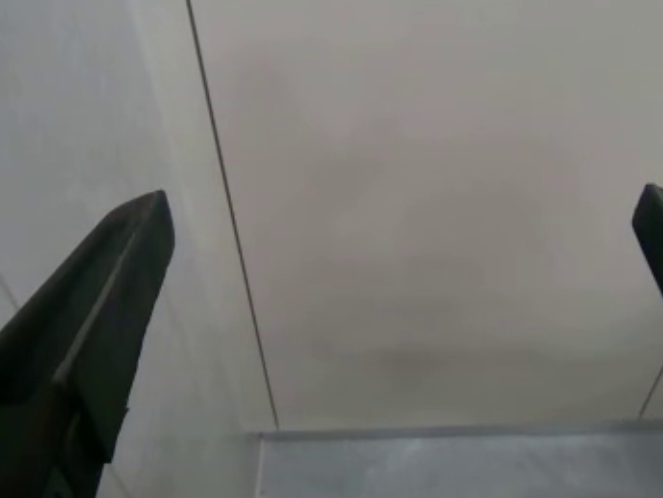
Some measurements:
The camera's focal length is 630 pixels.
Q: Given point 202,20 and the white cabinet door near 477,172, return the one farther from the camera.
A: The white cabinet door near 477,172 is farther.
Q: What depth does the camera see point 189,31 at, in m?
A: Roughly 0.445 m from the viewpoint.
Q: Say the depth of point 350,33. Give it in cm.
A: 44.2 cm.
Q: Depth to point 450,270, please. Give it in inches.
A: Close to 23.3 in.
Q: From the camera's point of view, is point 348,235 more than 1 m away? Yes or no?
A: no
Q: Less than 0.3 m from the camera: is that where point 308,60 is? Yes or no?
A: no
